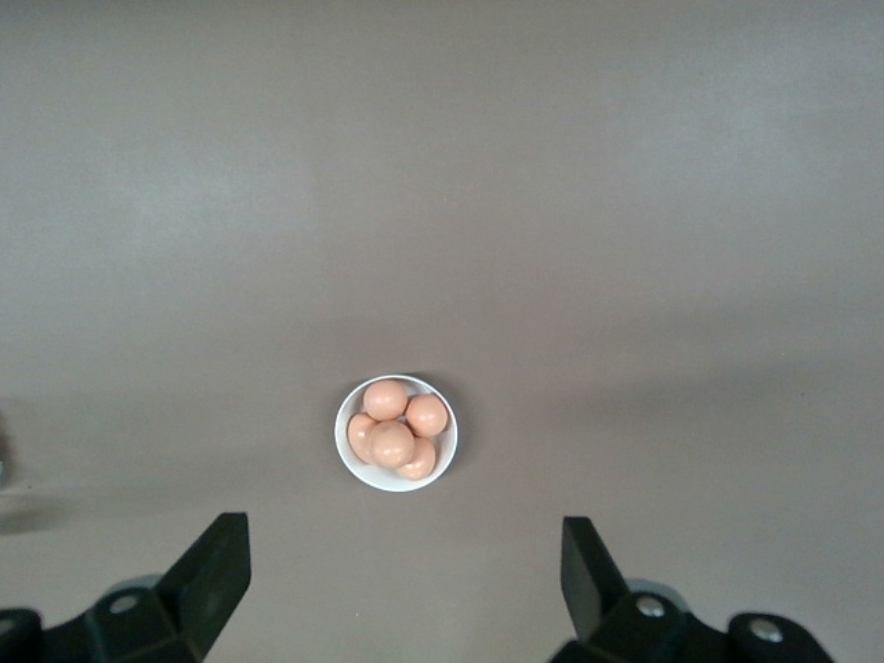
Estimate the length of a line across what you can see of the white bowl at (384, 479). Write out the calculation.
Actual span ≈ 11.9 cm
Edge pixels: (334, 433), (456, 433)
Apparent span = 456 - 334 = 122 px
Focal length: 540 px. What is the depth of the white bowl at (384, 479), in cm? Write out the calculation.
Distance from the camera = focal length * actual span / apparent span = 540 * 11.9 / 122 = 52.7 cm
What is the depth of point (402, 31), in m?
0.49
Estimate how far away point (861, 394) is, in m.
0.55
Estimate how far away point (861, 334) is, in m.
0.54
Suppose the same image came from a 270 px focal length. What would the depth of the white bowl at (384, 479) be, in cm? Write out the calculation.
Distance from the camera = focal length * actual span / apparent span = 270 * 11.9 / 122 = 26.3 cm
